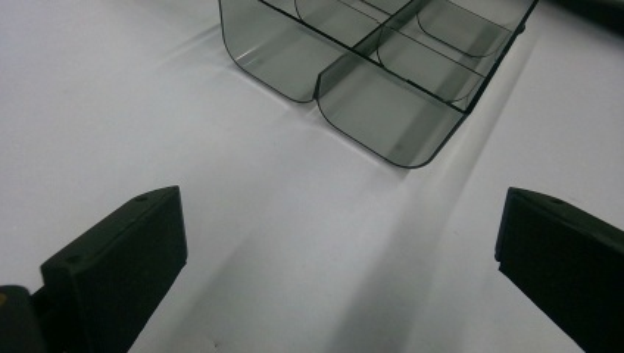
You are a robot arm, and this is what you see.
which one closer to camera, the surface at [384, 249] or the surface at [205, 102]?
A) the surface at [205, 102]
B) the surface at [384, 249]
B
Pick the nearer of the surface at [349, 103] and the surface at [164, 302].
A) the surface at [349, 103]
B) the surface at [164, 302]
B
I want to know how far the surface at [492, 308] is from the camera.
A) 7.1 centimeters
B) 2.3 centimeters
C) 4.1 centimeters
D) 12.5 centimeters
D
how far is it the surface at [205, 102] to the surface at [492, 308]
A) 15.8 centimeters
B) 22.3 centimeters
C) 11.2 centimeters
A
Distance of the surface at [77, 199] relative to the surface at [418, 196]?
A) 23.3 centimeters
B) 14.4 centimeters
B
